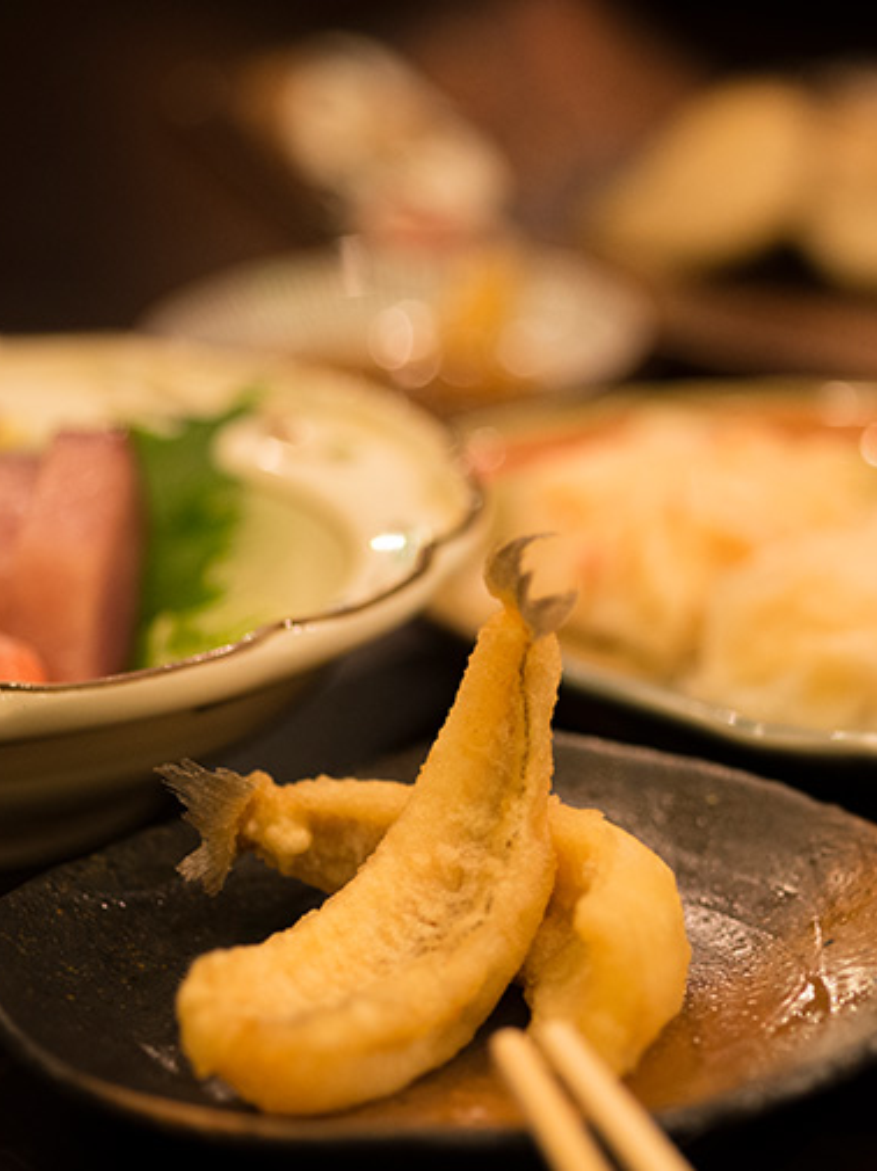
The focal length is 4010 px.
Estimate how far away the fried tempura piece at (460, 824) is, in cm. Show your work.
Endpoints: (565, 593), (208, 1079)
Actual span: about 9.3 cm
Span in the image = sqrt((565 - 208)^2 + (1079 - 593)^2) = 603 px
Depth = focal length * actual span / span in the image = 4010 * 9.3 / 603 = 61.8 cm
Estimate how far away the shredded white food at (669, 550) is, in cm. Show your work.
Endpoints: (593, 648), (831, 438)
Actual span: about 6.9 cm
Span in the image = sqrt((831 - 593)^2 + (648 - 438)^2) = 317 px
Depth = focal length * actual span / span in the image = 4010 * 6.9 / 317 = 87.3 cm
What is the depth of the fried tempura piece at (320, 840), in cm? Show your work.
Endpoints: (159, 769), (683, 1003)
Actual span: about 9.0 cm
Span in the image = sqrt((683 - 159)^2 + (1003 - 769)^2) = 574 px
Depth = focal length * actual span / span in the image = 4010 * 9.0 / 574 = 62.9 cm
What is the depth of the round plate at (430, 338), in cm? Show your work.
Endpoints: (144, 322), (653, 338)
Actual span: about 17.2 cm
Span in the image = sqrt((653 - 144)^2 + (338 - 322)^2) = 509 px
Depth = focal length * actual span / span in the image = 4010 * 17.2 / 509 = 135.5 cm
